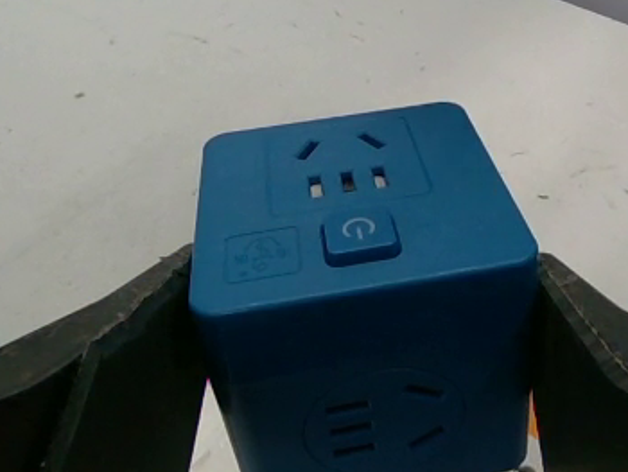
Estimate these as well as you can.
the spot at (282, 166) depth (from camera):
145 millimeters.
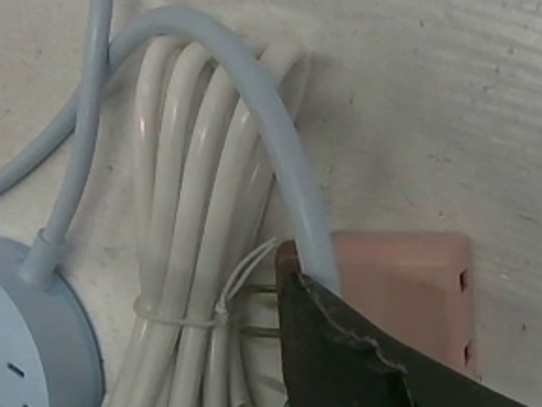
the spot at (45, 402) depth (from camera):
227 millimeters.
